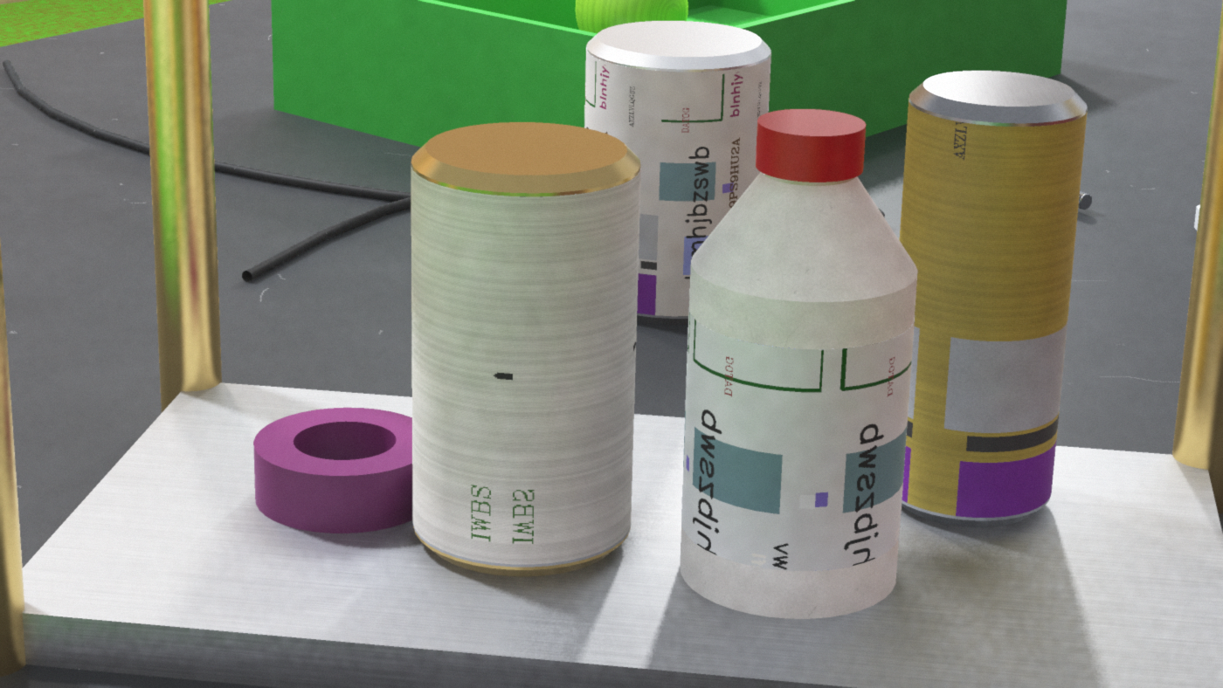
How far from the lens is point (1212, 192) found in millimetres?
760

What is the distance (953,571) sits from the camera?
708 mm

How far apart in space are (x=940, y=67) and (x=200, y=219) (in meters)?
0.580

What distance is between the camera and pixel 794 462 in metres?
0.659

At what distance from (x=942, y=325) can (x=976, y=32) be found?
0.621 metres

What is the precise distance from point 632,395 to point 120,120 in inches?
24.21

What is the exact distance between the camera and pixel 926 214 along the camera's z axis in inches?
28.00

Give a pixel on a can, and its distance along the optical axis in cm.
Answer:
(679, 137), 92.9 cm

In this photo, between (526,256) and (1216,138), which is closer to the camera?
(526,256)

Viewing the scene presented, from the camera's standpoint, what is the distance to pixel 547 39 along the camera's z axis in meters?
1.133

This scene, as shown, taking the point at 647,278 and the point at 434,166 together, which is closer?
the point at 434,166

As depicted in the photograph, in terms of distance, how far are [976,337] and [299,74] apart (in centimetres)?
62.0

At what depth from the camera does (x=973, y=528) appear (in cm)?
73.8

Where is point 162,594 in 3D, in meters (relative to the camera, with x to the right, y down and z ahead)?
(-0.128, 0.072, 0.681)

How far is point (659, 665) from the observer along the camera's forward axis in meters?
0.647

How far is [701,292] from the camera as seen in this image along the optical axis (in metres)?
0.663

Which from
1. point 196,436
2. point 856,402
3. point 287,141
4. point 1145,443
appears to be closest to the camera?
point 856,402

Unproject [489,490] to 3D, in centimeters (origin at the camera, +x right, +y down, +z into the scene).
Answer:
(-3.5, 4.2, 68.5)
